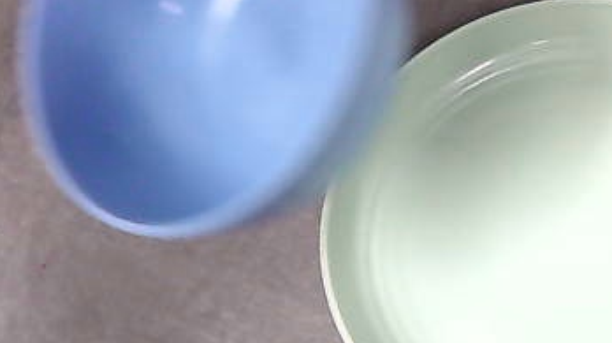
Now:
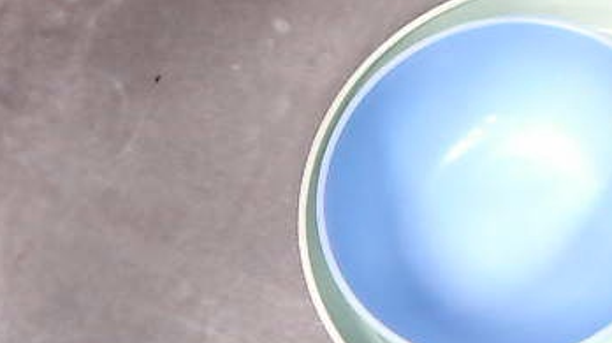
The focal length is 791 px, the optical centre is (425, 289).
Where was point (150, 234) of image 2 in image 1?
[172, 247]
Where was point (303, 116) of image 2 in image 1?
hidden
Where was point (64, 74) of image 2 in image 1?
hidden
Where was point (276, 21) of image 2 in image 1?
hidden
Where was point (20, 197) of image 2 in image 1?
[45, 207]
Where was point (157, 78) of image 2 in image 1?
hidden
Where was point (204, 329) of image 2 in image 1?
out of view
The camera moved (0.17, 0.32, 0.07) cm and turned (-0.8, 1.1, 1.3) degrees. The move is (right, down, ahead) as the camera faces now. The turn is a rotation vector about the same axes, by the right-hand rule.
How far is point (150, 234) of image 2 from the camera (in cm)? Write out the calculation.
Same point in image 1: (172, 247)
Lens distortion: small
With the camera's turn undone = (172, 247) rotated by (0.8, -1.1, -1.3) degrees = (154, 242)
Parallax in y = 242 - 234 = 8 px, too small to triangulate
Depth by eye ≈ 37.8 cm
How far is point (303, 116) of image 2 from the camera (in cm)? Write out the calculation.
Same point in image 1: hidden, so can't triangulate
Depth by eye ≈ 38.2 cm
